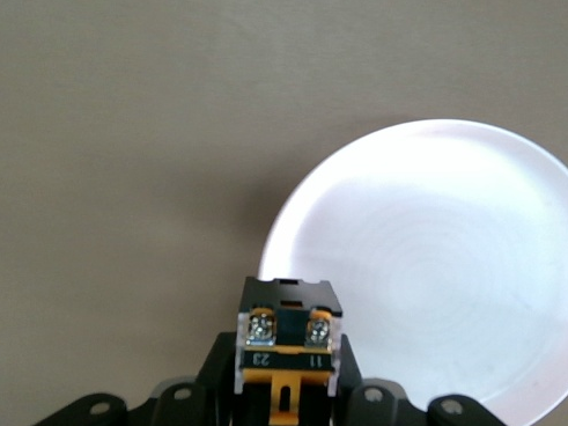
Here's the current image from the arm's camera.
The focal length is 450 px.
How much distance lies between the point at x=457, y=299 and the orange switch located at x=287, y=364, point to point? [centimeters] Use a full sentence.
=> Taking depth into account, the point at x=457, y=299 and the orange switch located at x=287, y=364 are 15.6 cm apart.
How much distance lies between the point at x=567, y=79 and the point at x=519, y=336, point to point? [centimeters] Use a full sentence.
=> Taking depth into account, the point at x=567, y=79 and the point at x=519, y=336 are 14.2 cm apart.
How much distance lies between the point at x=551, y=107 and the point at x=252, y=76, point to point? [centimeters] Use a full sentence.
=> Taking depth into account, the point at x=551, y=107 and the point at x=252, y=76 are 15.9 cm apart.
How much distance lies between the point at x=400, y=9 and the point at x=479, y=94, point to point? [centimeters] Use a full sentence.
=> Taking depth into account, the point at x=400, y=9 and the point at x=479, y=94 are 6.0 cm apart.
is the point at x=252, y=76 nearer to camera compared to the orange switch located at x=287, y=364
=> No
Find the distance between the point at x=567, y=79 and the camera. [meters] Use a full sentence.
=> The camera is separated from the point at x=567, y=79 by 0.221 m.
